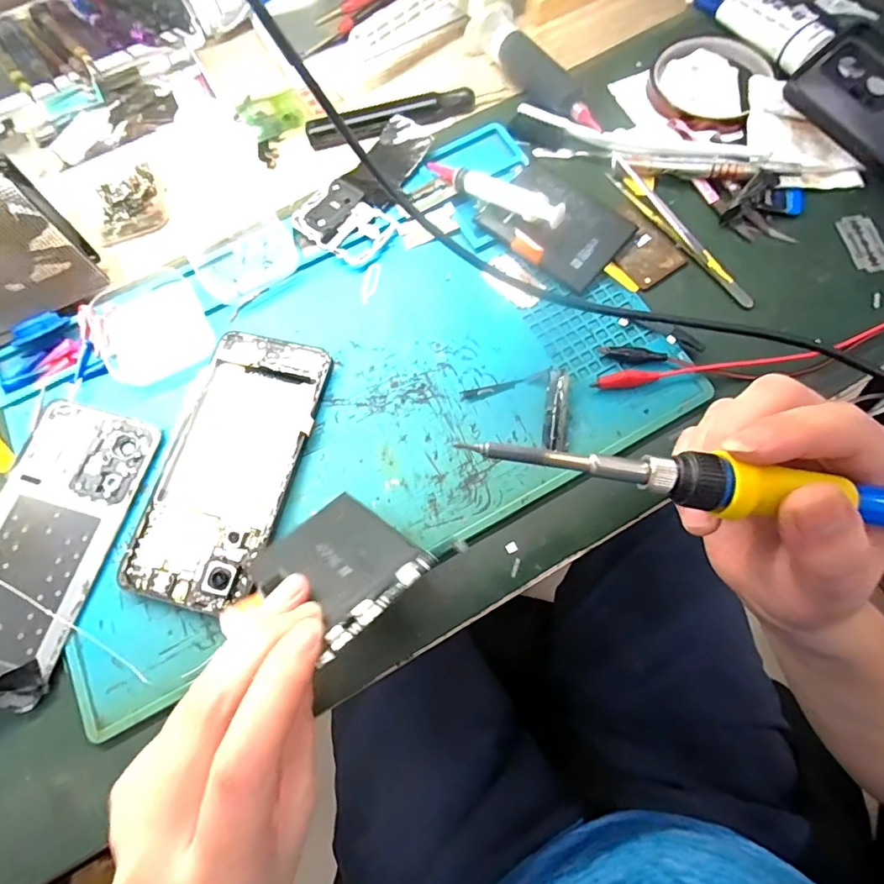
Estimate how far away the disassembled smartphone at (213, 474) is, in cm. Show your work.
Edges: (283, 340), (174, 604)
True size across the line of sight ≈ 16.4 cm
Size in pixels = sqrt((283 - 174)^2 + (604 - 340)^2) = 286 px
Focal length ≈ 510 px
Depth = focal length * true size / size in pixels = 510 * 16.4 / 286 = 29.2 cm
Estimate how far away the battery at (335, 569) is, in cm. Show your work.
Edges: (318, 665), (433, 558)
True size across the line of sight ≈ 7.5 cm
Size in pixels = sqrt((433 - 318)^2 + (665 - 558)^2) = 157 px
Depth = focal length * true size / size in pixels = 510 * 7.5 / 157 = 24.4 cm
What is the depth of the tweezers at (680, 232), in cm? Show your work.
Edges: (611, 155), (749, 309)
True size across the line of sight ≈ 13.3 cm
Size in pixels = sqrt((749 - 611)^2 + (309 - 155)^2) = 207 px
Depth = focal length * true size / size in pixels = 510 * 13.3 / 207 = 32.8 cm
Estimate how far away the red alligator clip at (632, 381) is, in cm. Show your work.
Edges: (592, 384), (663, 377)
True size across the line of sight ≈ 4.1 cm
Size in pixels = sqrt((663 - 592)^2 + (384 - 377)^2) = 71 px
Depth = focal length * true size / size in pixels = 510 * 4.1 / 71 = 29.5 cm
